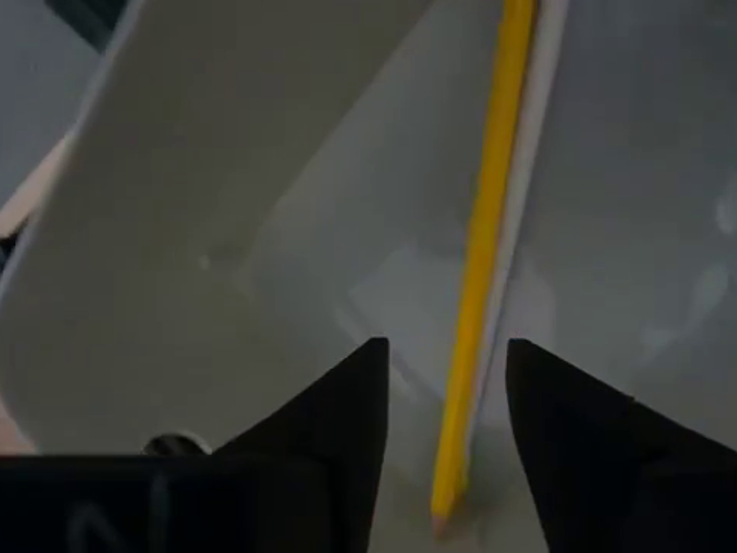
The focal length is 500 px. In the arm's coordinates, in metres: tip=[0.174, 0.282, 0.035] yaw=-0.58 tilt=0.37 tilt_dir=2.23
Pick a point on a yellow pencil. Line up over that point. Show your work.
Yellow pencil: at (484, 263)
Where the gripper would land: (498, 310)
Gap right in the picture ≈ -0.003 m
Gap up in the picture ≈ 0.014 m
Picture right, in the arm's axes = (cos(yaw), sin(yaw)) = (cos(-0.58), sin(-0.58)) = (0.836, -0.548)
Picture up, in the arm's axes = (-sin(yaw), cos(yaw)) = (0.548, 0.836)
Move = gap right × picture right + gap up × picture up = -0.003 × (0.836, -0.548) + 0.014 × (0.548, 0.836) = (0.005, 0.013) m
New position = tip + move = (0.174, 0.282) + (0.005, 0.013) = (0.179, 0.295) m
Length of the move = √(0.005² + 0.013²) = 0.014 m
Lined up before moving (within 0.02 m)? 0.014 < 0.02, so yes
